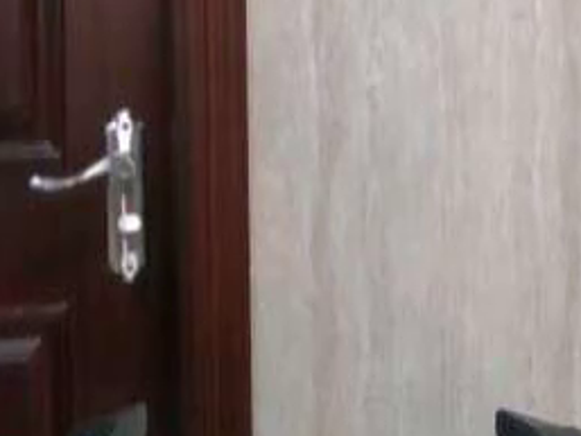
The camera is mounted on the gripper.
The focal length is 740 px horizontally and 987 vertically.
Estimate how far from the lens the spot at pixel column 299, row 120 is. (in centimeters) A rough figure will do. about 85 centimeters
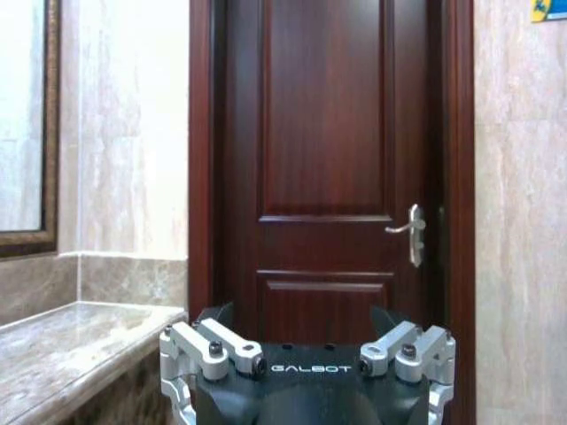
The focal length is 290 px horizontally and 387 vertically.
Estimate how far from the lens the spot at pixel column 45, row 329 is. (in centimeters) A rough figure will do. about 69 centimeters
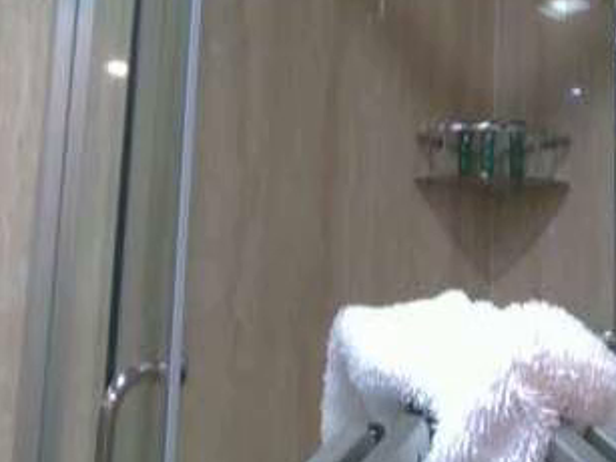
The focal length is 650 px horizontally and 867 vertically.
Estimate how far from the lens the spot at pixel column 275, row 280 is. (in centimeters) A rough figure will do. about 117 centimeters
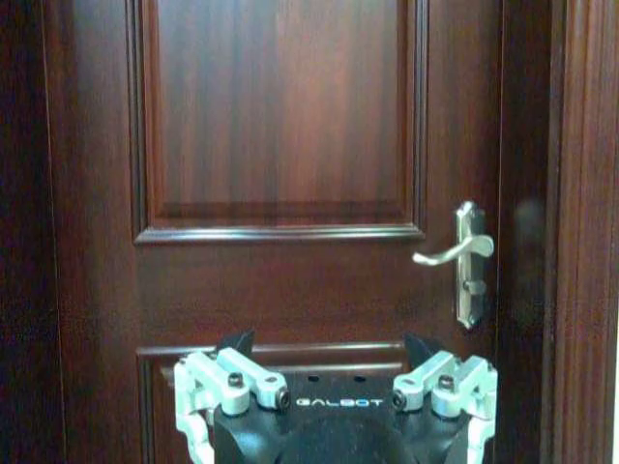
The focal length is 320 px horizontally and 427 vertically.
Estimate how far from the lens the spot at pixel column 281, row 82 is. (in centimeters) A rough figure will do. about 49 centimeters
